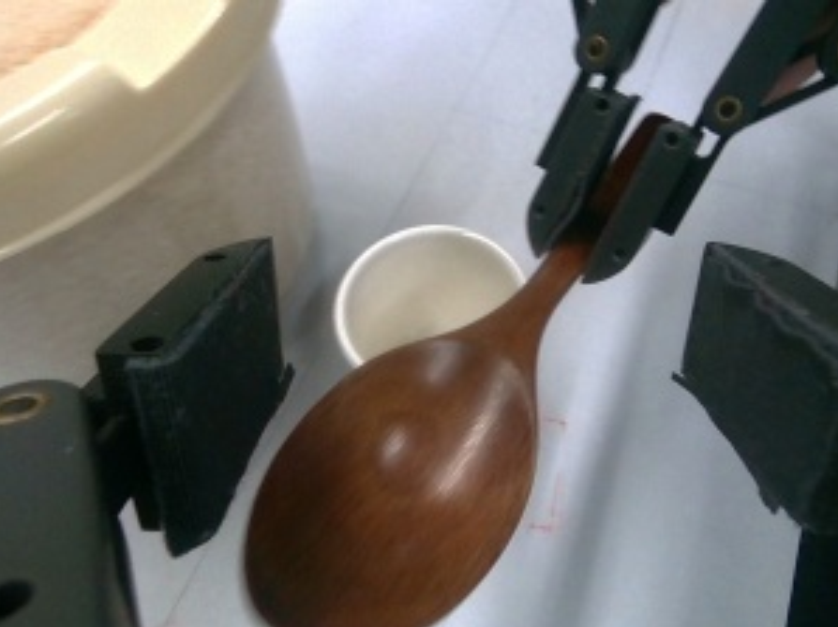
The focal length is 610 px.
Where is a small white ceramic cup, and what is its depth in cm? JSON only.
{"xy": [428, 279], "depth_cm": 22.0}
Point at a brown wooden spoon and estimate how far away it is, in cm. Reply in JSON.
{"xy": [397, 485], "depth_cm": 9.7}
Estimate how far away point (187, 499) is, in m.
0.081
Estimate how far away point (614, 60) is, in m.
0.131
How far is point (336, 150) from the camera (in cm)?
31.9
